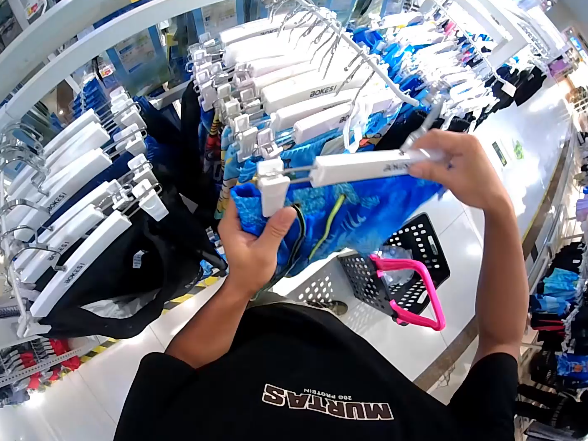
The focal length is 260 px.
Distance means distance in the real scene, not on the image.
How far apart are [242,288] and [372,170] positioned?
194 millimetres

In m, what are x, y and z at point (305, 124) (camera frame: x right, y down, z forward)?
(0.011, -0.100, 0.253)

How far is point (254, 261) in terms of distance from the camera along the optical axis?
0.267 meters

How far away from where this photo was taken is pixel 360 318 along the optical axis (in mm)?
1658

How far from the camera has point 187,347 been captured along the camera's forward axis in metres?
0.322

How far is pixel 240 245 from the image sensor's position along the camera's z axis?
0.266m

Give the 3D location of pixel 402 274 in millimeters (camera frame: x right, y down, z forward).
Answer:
(700, 346, 1516)

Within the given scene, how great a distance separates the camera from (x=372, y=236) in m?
0.534

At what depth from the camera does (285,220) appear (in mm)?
253

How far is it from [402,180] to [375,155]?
0.098m

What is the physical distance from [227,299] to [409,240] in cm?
141.7

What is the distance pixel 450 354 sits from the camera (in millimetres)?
1844

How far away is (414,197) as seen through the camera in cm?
37.4

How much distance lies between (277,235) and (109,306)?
347 mm

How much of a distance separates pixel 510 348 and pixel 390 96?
1.321ft

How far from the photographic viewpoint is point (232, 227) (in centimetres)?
26.3

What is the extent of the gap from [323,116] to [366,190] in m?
0.103

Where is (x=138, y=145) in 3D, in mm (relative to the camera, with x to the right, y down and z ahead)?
(-192, -95, 264)
